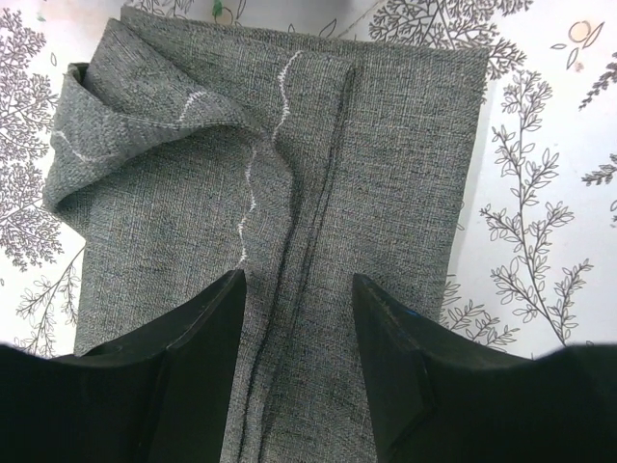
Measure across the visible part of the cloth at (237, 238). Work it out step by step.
Real span ≈ 16.4 cm
Endpoints: (53, 211), (445, 269)
Apparent span = √((445 - 53)² + (269 - 211)²) = 396 px
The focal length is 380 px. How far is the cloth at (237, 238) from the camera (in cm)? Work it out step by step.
Distance from the camera = focal length × real span / apparent span = 380 × 16.4 / 396 = 15.7 cm
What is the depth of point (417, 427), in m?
0.068
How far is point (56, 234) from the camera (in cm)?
18.2
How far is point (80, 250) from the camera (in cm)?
18.1
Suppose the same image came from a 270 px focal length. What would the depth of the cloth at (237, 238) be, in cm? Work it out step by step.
Distance from the camera = focal length × real span / apparent span = 270 × 16.4 / 396 = 11.2 cm
